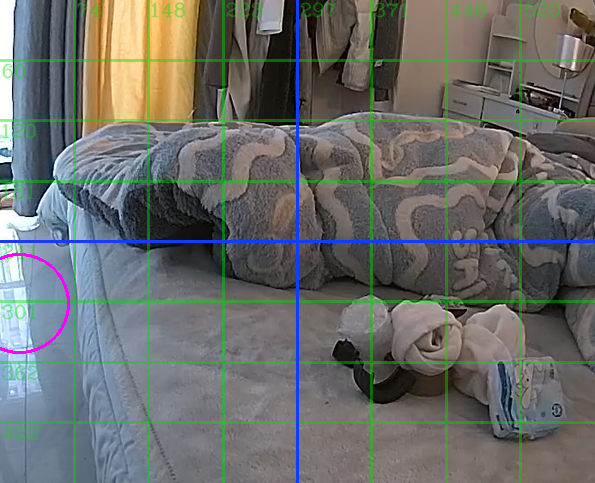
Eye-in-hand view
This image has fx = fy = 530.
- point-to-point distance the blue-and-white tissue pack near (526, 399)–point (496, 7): 285 cm
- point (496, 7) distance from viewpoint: 261 cm
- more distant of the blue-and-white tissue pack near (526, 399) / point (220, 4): point (220, 4)
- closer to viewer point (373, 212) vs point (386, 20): point (373, 212)
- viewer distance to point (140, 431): 33 cm
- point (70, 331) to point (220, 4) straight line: 130 cm
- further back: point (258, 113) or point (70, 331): point (258, 113)
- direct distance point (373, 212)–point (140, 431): 34 cm
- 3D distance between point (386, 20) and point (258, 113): 71 cm
